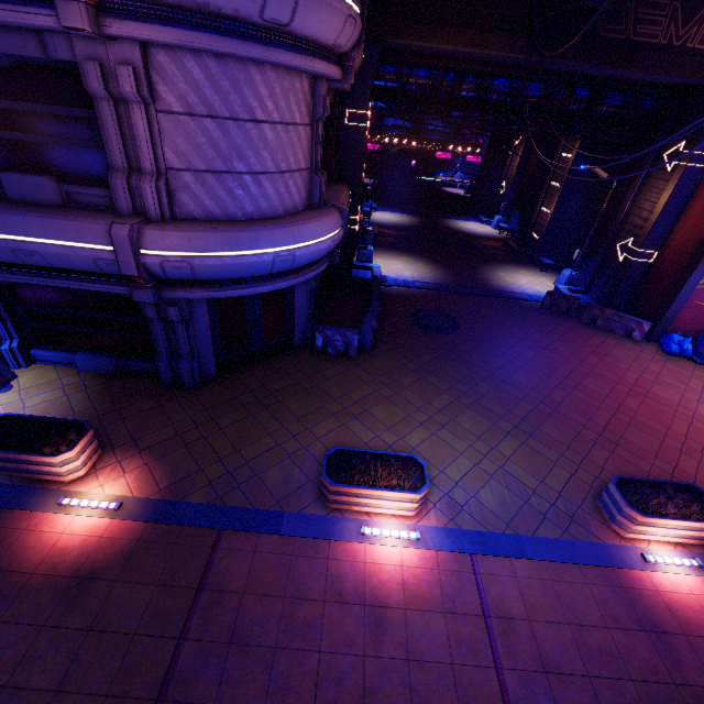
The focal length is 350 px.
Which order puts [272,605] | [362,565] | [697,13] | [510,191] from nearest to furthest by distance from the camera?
[272,605] < [362,565] < [697,13] < [510,191]

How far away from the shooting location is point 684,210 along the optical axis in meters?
14.7

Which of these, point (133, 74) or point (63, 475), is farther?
point (63, 475)

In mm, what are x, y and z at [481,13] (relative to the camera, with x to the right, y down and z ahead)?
(4223, -11051, 11500)

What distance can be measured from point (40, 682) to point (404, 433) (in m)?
7.80

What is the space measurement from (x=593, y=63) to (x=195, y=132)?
1348 centimetres

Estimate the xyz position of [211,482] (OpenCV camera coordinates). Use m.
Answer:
(-3.10, 2.88, 7.78)

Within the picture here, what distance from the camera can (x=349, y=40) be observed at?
311 inches

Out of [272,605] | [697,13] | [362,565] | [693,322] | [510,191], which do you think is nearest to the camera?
[272,605]

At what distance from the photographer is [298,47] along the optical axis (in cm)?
700

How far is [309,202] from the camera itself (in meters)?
10.1

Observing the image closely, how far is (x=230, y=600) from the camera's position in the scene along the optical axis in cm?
598

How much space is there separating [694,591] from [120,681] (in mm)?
10175

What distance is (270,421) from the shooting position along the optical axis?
9438 mm

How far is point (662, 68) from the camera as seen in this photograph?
471 inches

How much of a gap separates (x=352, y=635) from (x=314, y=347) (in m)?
8.51

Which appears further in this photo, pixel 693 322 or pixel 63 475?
pixel 693 322

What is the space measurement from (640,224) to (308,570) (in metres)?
19.5

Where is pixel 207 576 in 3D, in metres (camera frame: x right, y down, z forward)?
(-2.56, 3.99, 6.24)

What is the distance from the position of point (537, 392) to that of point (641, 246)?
9765mm

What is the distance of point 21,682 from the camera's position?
4.92 metres

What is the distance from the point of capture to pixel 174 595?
5.96 meters

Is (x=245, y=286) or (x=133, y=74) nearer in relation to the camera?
(x=133, y=74)
